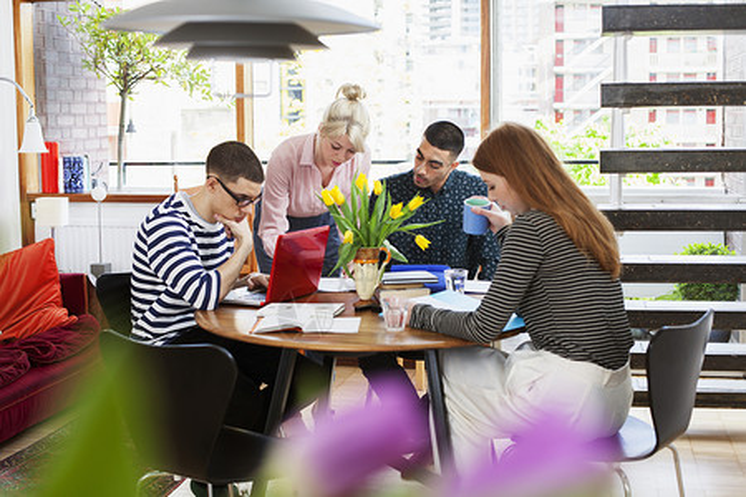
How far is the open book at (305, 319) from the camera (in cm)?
246.2
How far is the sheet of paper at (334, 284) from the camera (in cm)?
313.1
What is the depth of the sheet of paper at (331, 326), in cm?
245.1
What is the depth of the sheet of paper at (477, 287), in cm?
303.7
